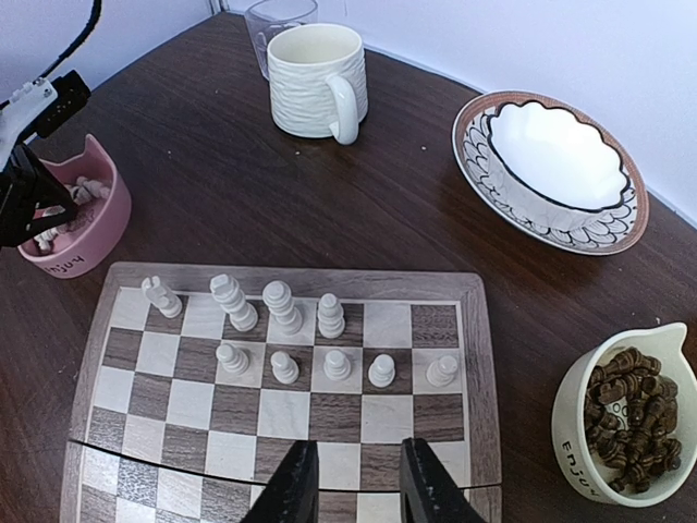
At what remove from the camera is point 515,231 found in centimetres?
30.0

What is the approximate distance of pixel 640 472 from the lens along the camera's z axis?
0.173m

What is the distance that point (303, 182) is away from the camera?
32.6cm

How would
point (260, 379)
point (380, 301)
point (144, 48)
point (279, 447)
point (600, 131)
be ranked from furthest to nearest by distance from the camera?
point (144, 48) > point (600, 131) > point (380, 301) > point (260, 379) > point (279, 447)

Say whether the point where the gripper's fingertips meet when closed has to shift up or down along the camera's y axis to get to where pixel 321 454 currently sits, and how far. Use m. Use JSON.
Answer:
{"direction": "down", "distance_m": 0.058}

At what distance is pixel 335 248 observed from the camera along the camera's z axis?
11.46 inches

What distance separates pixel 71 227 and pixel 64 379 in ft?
0.496

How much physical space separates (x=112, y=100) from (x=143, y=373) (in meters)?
0.416

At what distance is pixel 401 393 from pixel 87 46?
672 mm

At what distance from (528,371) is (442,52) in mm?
391

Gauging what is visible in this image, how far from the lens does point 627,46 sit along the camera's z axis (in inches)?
10.38

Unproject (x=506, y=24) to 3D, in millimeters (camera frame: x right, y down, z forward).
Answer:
(174, -266, 337)

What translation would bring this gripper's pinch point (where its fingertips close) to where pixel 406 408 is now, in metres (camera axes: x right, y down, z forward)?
(0.030, 0.034, 0.114)

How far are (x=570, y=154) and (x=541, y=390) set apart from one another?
0.227 m

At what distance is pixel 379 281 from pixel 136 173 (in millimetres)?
283

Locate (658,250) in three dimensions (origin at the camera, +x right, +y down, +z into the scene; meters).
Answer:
(0.315, -0.009, 0.293)

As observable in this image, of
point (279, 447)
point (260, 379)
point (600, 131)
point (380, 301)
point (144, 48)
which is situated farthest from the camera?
point (144, 48)

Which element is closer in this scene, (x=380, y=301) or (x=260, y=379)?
(x=260, y=379)

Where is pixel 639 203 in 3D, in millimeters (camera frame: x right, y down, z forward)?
(273, -53, 277)

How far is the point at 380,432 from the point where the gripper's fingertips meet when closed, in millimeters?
116

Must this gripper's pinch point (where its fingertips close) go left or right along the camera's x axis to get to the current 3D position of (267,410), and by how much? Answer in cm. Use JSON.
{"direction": "left", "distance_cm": 5.3}

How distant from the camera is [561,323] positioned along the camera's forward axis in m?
0.257

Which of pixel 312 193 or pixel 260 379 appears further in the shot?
pixel 312 193

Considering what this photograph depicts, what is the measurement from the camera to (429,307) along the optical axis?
0.784 feet

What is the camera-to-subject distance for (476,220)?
0.306 m

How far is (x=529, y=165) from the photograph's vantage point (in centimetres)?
32.0

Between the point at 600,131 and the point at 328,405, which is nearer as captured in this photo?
the point at 328,405
